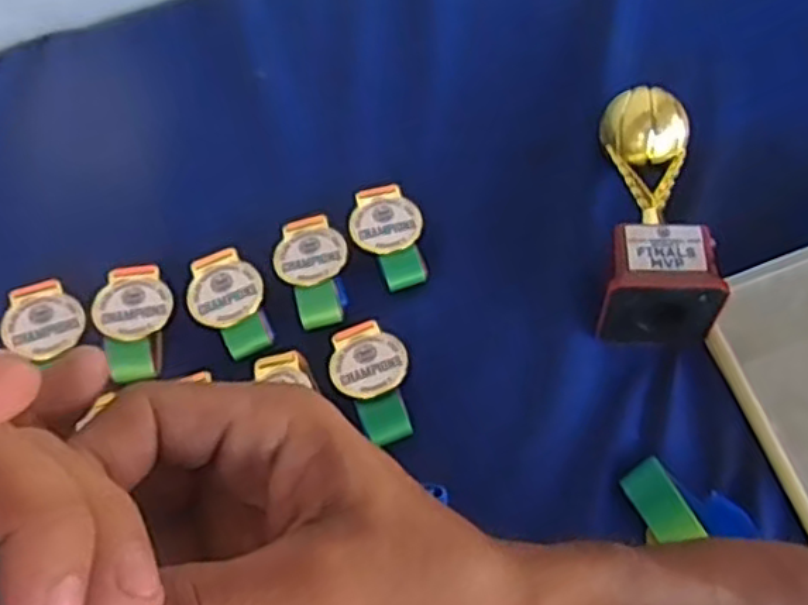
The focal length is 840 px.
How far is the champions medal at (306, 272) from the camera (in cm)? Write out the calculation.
Opposite edges: (311, 215), (311, 330)
True size ≈ 7.7 cm
Size in pixels = 330 − 215 = 115 px
Depth = focal length × true size / size in pixels = 840 × 7.7 / 115 = 56.2 cm
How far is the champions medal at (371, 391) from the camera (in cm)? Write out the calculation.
Opposite edges: (354, 326), (400, 442)
True size ≈ 7.9 cm
Size in pixels = √((400 − 354)² + (442 − 326)²) = 125 px
Depth = focal length × true size / size in pixels = 840 × 7.9 / 125 = 53.1 cm
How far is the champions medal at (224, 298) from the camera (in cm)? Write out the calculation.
Opposite edges: (232, 248), (232, 359)
True size ≈ 7.4 cm
Size in pixels = 359 − 248 = 111 px
Depth = focal length × true size / size in pixels = 840 × 7.4 / 111 = 56.0 cm
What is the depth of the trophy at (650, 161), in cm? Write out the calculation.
Opposite edges: (665, 88), (660, 346)
True size ≈ 17.3 cm
Size in pixels = √((665 − 660)² + (346 − 88)²) = 258 px
Depth = focal length × true size / size in pixels = 840 × 17.3 / 258 = 56.3 cm
